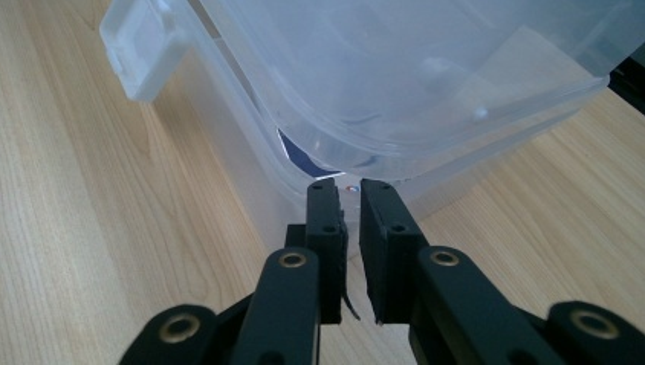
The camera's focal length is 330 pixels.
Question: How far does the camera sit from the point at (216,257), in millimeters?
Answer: 196 millimeters

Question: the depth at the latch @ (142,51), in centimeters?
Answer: 17.8 centimeters

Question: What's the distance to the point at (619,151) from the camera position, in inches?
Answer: 12.7 inches

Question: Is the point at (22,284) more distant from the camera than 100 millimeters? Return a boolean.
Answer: True

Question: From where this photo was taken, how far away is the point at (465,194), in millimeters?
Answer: 257 millimeters

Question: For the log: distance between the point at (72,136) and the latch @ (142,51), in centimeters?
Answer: 8.9 centimeters

